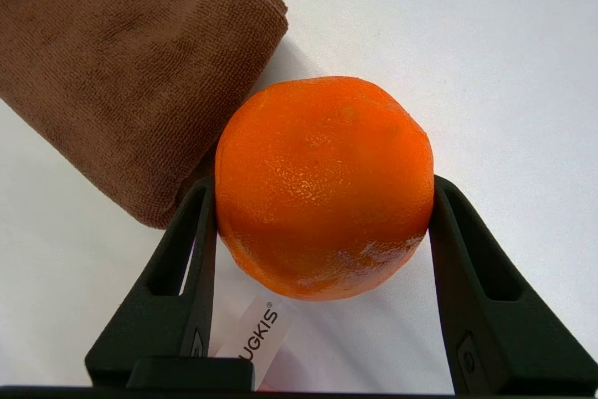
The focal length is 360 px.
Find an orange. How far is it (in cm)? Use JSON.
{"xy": [323, 170], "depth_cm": 9.6}
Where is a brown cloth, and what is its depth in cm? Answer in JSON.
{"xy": [123, 75], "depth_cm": 13.3}
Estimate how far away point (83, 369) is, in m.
0.186
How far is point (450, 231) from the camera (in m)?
0.099
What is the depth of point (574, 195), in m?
0.158
